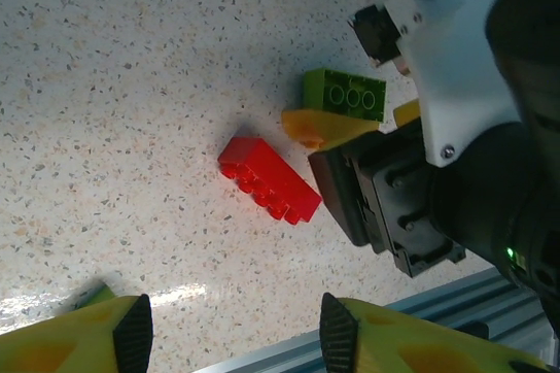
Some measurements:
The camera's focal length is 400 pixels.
Input: For alignment with the long red brick, would you move the gripper left or right?
1. left 2. right
Output: 2.
Input: Determine if the end effector, advanced 8.8 cm along its pointing direction, would still be short of the long red brick.
1. No 2. Yes
Output: 2.
